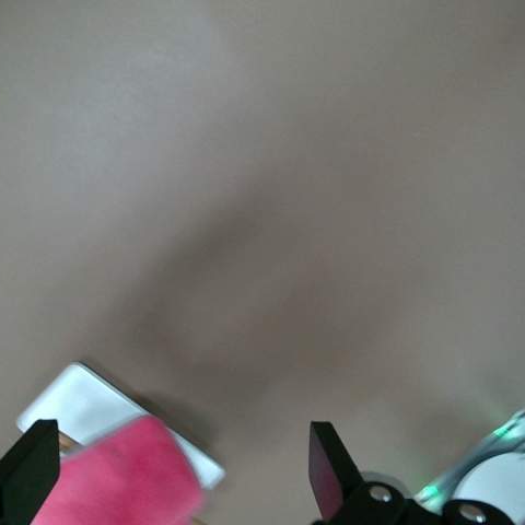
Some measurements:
[INFO] alignment offset from the gripper's centerline to the towel @ (128,476): left: 7.1 cm, down: 15.8 cm
[INFO] end effector to the towel @ (128,476) axial: 22.5 cm
